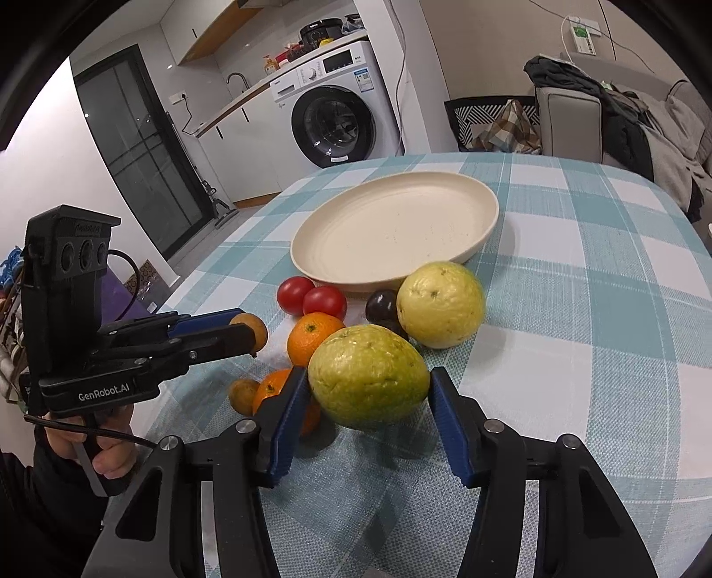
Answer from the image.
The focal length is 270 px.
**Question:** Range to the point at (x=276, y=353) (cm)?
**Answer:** 19.8 cm.

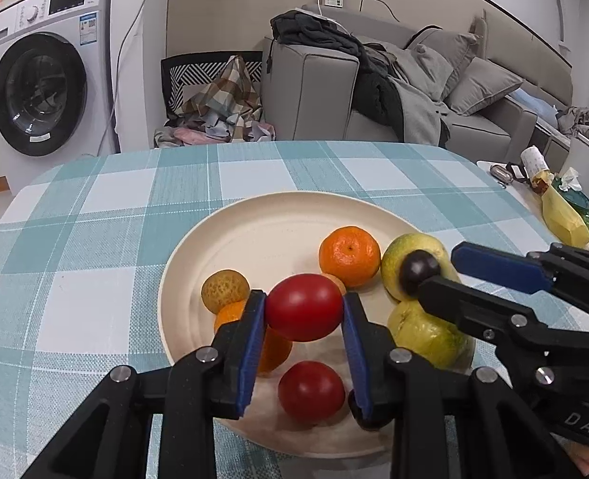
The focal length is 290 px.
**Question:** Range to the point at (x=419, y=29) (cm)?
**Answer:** 124.2 cm.

